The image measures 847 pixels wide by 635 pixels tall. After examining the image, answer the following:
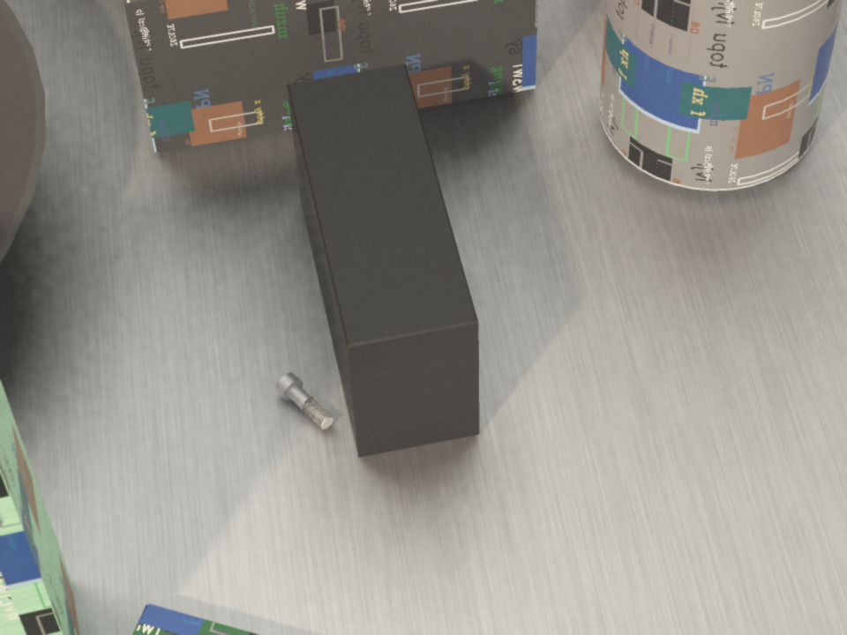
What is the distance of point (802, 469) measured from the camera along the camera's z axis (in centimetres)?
58.1

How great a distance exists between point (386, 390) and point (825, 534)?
0.134 meters

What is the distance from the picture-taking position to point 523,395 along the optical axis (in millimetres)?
599

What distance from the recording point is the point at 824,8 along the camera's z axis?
589 mm

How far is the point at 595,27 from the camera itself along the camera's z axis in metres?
0.692

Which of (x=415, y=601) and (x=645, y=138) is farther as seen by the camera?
(x=645, y=138)

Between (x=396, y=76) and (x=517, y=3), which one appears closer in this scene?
(x=396, y=76)

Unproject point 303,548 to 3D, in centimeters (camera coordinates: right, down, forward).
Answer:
(-3.5, 6.7, 56.9)

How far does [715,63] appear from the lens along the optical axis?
593 mm

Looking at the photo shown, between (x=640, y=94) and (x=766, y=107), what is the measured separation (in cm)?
4.0

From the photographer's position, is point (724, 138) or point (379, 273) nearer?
point (379, 273)

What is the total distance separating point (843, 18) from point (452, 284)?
220 mm

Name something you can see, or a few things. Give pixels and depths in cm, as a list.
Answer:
- bolt (303, 399): 59.3 cm

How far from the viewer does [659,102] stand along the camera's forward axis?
2.022 ft

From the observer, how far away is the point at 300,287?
0.627 meters

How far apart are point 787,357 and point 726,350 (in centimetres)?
1.9

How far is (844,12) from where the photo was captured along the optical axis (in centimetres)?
69.3

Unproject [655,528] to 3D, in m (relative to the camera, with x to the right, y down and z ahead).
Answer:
(0.068, 0.062, 0.570)
